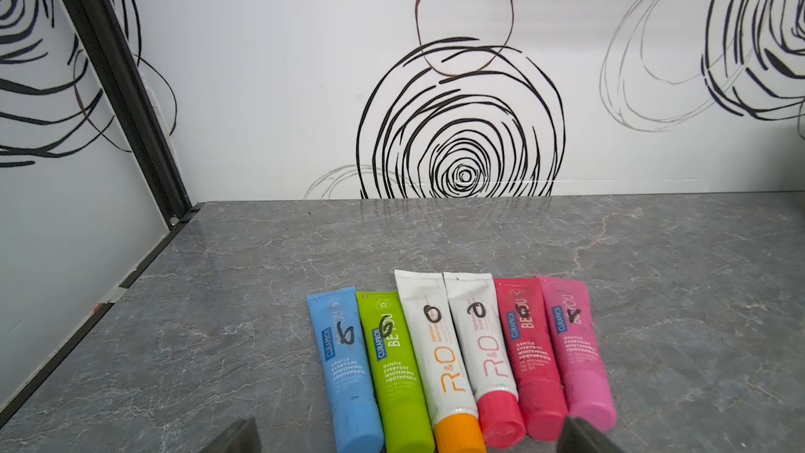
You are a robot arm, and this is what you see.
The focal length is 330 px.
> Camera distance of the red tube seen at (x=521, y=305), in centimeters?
27.9
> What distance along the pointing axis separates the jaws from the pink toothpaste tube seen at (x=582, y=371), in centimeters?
9.8
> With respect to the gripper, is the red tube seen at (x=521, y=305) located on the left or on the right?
right
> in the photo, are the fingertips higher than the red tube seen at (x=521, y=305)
no
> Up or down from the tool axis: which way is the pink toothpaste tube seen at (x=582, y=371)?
down
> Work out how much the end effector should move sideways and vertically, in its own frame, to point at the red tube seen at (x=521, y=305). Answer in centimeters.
9.8 to the right, 7.9 down
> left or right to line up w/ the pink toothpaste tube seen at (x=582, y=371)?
right
